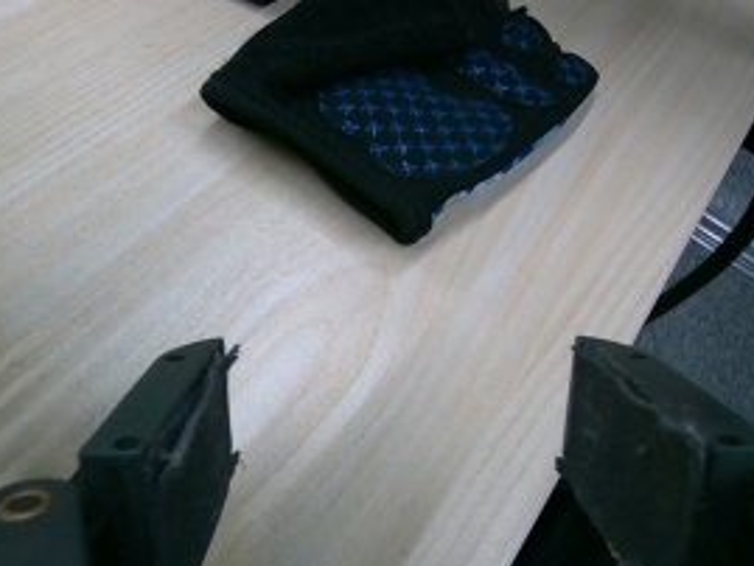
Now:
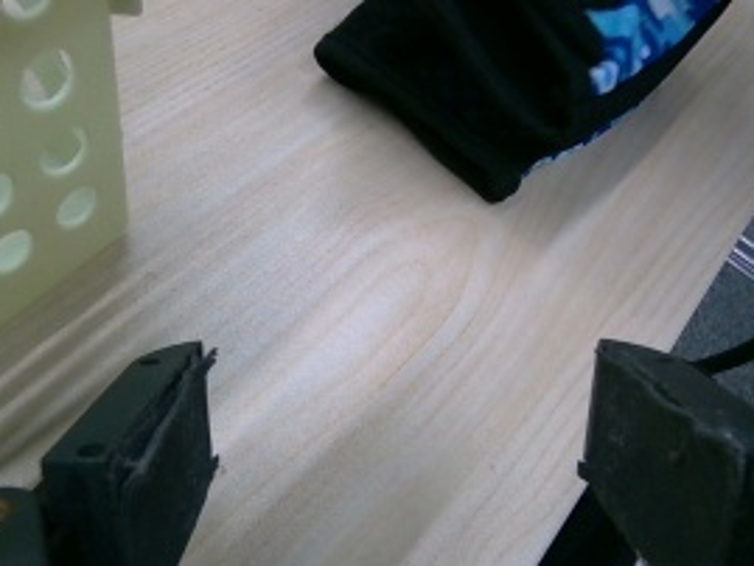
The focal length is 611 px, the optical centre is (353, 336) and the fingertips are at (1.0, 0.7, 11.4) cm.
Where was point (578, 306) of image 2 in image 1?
[502, 355]
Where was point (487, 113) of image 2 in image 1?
[391, 149]
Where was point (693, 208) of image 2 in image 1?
[628, 230]
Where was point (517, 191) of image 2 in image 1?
[429, 231]
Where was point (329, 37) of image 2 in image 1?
[216, 77]
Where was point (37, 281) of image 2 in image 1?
out of view
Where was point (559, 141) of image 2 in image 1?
[475, 172]
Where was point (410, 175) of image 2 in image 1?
[314, 220]
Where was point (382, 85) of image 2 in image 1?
[277, 127]
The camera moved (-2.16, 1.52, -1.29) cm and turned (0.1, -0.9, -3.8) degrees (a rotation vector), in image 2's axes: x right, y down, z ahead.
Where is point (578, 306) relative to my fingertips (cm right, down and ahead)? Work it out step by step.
In image 1: (502, 355)
Lens distortion: small
Without the rotation = (502, 355) rotated by (-0.1, 0.9, 3.8) degrees = (511, 366)
Disparity in x = 511 - 578 = -67 px
Pixels from centre = 511 - 353 = 158 px
Depth = (focal length × move right - pixels from centre × move ahead) / disparity = (611 × (-2.16) - 158 × (-1.29)) / (-67) = (-1319.76 - (-203.82)) / (-67) = -1115.94 / (-67) = 16.7 cm
Right of the camera = (x - centre x) × depth / focal length = (578 - 353) × 16.7 / 611 = 6.1 cm
Down from the camera = (y - centre y) × depth / focal length = (306 - 336) × 16.7 / 611 = -0.8 cm
From the fingertips = (right, down, depth) - fingertips = (6.1, -0.8, 16.7) - (1.0, 0.7, 11.4) = (5.1, -1.5, 5.3) cm
If I closed now, would that point be between the fingertips? no
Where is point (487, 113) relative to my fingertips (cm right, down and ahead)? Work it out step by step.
In image 1: (391, 149)
Lens distortion: small
Without the rotation = (391, 149) rotated by (-0.1, 0.9, 3.8) degrees = (413, 153)
Disparity in x = 413 - 487 = -74 px
Pixels from centre = 413 - 353 = 60 px
Depth = (focal length × move right - pixels from centre × move ahead) / disparity = (611 × (-2.16) - 60 × (-1.29)) / (-74) = (-1319.76 - (-77.4)) / (-74) = -1242.36 / (-74) = 16.8 cm
Right of the camera = (x - centre x) × depth / focal length = (487 - 353) × 16.8 / 611 = 3.7 cm
Down from the camera = (y - centre y) × depth / focal length = (113 - 336) × 16.8 / 611 = -6.1 cm
From the fingertips = (right, down, depth) - fingertips = (3.7, -6.1, 16.8) - (1.0, 0.7, 11.4) = (2.7, -6.8, 5.4) cm
If I closed now, would that point be between the fingertips? no
